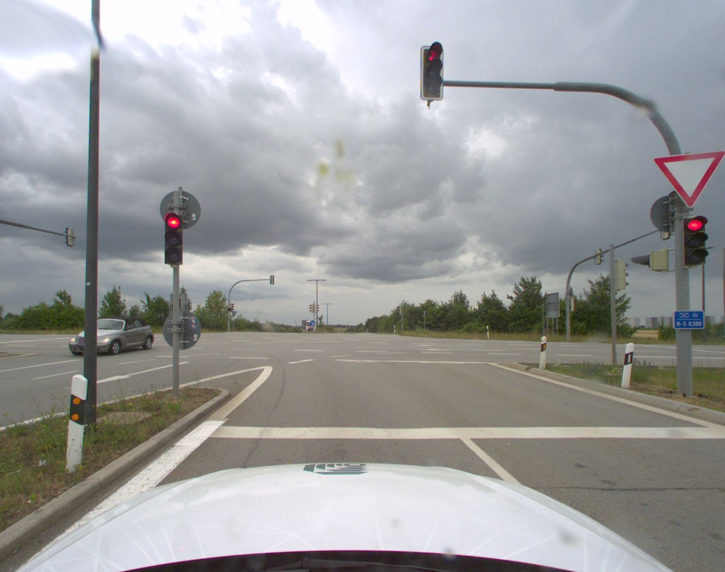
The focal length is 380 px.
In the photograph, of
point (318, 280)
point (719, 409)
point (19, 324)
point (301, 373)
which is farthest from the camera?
point (318, 280)

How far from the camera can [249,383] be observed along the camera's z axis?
340 inches

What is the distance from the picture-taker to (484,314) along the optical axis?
148 ft

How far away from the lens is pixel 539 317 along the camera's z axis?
41.3 metres

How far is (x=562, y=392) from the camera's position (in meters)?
8.18

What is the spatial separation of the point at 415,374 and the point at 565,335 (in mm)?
25253

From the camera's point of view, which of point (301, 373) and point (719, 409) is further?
point (301, 373)

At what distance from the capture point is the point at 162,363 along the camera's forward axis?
479 inches

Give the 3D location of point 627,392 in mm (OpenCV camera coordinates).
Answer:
(5203, 2110, 7920)

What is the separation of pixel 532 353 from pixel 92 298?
17663mm

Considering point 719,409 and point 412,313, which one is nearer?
point 719,409

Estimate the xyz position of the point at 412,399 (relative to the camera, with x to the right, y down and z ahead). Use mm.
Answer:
(922, 2145, 7230)

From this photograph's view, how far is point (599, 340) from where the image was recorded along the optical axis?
97.4ft

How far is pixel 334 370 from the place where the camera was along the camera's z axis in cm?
1099

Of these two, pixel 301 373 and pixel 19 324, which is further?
pixel 19 324

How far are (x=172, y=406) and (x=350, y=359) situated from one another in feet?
29.8

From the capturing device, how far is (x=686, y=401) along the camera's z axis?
704 cm

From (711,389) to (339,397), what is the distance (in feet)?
27.2

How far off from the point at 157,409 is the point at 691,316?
969cm

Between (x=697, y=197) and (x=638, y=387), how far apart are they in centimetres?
384

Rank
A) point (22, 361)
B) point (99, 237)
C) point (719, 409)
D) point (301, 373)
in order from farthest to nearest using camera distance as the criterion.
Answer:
1. point (22, 361)
2. point (301, 373)
3. point (719, 409)
4. point (99, 237)

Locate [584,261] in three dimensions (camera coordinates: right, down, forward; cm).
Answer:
(1531, -155, 2843)

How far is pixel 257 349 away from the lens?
17949 mm
